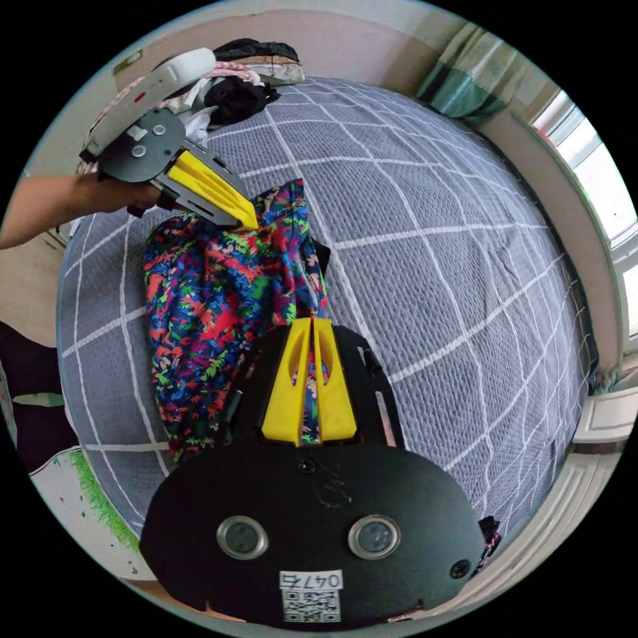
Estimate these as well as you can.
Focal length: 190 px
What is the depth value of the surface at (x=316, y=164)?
231 mm

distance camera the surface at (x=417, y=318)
212 mm

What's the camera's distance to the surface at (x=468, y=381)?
200 mm

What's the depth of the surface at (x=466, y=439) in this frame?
185 mm

